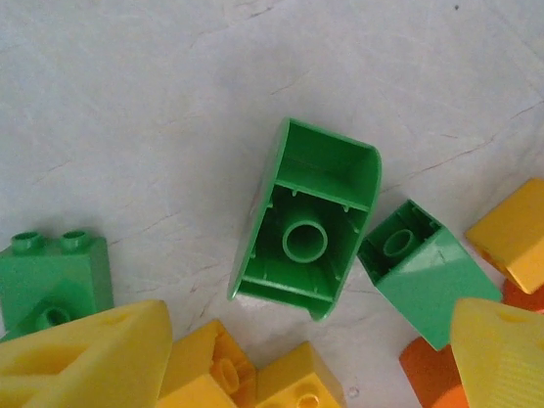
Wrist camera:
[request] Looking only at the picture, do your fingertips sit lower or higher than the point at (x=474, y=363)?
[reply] The fingertips are higher in the picture.
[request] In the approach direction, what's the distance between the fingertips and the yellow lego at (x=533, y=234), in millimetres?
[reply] About 46 millimetres.
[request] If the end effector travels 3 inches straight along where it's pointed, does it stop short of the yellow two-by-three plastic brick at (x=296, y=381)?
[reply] nope
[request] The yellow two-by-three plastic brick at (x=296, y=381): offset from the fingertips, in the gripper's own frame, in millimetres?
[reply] Shift 5 millimetres left, 68 millimetres down and 32 millimetres forward.
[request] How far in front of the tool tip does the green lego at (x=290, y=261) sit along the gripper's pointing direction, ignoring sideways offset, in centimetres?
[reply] Around 3.0 centimetres to go.
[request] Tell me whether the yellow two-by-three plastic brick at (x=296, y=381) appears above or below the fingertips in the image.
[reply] In the image, the yellow two-by-three plastic brick at (x=296, y=381) is below the fingertips.
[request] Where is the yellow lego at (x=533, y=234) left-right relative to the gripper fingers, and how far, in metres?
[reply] Approximately 0.081 metres right.
